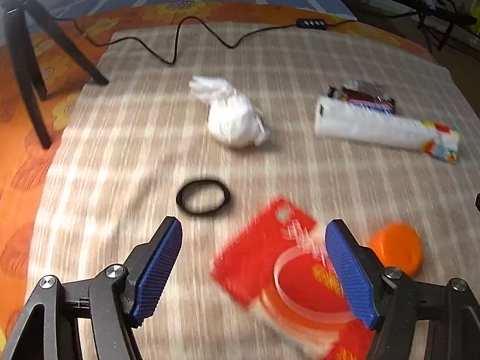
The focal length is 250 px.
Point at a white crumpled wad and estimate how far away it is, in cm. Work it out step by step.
Pixel: (234, 116)
Endpoints: (207, 121), (248, 97)
Size in the image = √((248 - 207)² + (121 - 97)²) = 48 px
Real size ≈ 4.2 cm
Distance = focal length × real size / size in the image = 250 × 4.2 / 48 = 21.9 cm
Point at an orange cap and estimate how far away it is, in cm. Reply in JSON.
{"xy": [398, 252], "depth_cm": 15.8}
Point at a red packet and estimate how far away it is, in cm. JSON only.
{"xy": [271, 258], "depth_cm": 15.3}
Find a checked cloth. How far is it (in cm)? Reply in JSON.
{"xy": [121, 153], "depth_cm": 21.0}
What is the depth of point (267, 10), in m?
0.42
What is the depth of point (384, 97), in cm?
26.3
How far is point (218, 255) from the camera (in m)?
0.15
